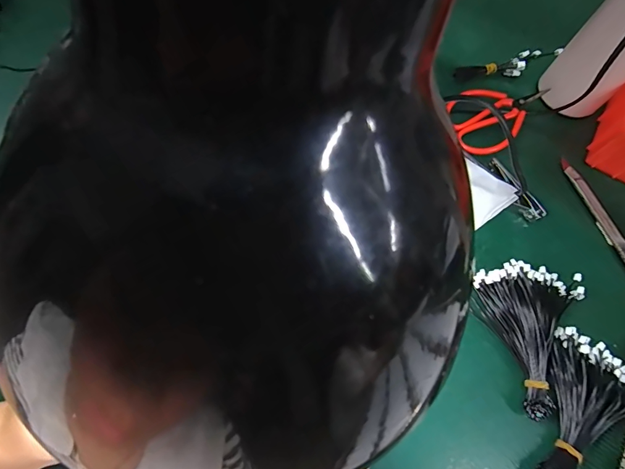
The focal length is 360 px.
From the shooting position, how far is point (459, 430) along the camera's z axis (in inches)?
11.09

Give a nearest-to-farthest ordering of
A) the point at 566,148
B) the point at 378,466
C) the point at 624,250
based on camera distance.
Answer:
1. the point at 378,466
2. the point at 624,250
3. the point at 566,148

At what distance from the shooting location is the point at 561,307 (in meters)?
0.306

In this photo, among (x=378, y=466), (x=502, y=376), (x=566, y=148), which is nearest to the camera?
(x=378, y=466)

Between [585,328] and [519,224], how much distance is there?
0.355ft

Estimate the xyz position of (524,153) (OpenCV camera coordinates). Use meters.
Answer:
(0.226, -0.086, 0.382)

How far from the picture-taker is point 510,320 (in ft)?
0.992

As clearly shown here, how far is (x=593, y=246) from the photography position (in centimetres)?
35.2

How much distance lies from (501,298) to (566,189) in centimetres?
15.7

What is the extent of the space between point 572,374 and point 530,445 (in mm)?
66

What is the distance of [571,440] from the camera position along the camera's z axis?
0.882ft

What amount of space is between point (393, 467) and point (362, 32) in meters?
0.298

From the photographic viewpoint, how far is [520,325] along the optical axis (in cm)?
29.9

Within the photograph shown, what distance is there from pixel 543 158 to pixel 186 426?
1.397ft

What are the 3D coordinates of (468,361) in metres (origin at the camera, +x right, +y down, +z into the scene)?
(0.131, 0.107, 0.302)

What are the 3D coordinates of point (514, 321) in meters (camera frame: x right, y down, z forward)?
(0.169, 0.073, 0.301)

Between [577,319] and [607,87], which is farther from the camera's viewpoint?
[607,87]

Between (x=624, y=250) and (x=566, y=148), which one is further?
(x=566, y=148)

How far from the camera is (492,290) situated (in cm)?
31.5

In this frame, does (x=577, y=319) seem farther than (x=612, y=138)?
No

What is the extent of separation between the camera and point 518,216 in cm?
36.0

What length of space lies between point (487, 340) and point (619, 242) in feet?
0.566

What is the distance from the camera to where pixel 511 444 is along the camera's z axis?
11.02 inches
